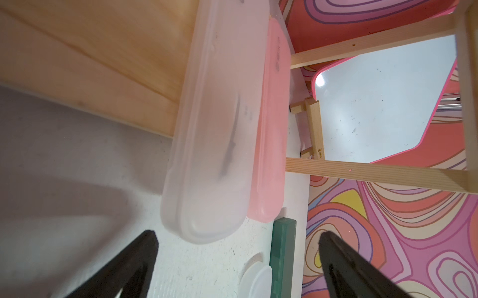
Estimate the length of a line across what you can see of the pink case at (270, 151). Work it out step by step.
Real size ≈ 21.2 cm
Edges: (263, 222), (284, 35)
Size in the image = sqrt((284 - 263)^2 + (222 - 35)^2) = 188 px
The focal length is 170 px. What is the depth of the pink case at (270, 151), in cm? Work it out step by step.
Depth = focal length * real size / size in the image = 170 * 21.2 / 188 = 19.2 cm
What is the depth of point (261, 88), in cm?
16.6
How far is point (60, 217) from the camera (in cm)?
7.8
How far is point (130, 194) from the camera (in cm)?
10.3
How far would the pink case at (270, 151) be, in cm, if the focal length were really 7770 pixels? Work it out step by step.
Depth = focal length * real size / size in the image = 7770 * 21.2 / 188 = 876.2 cm
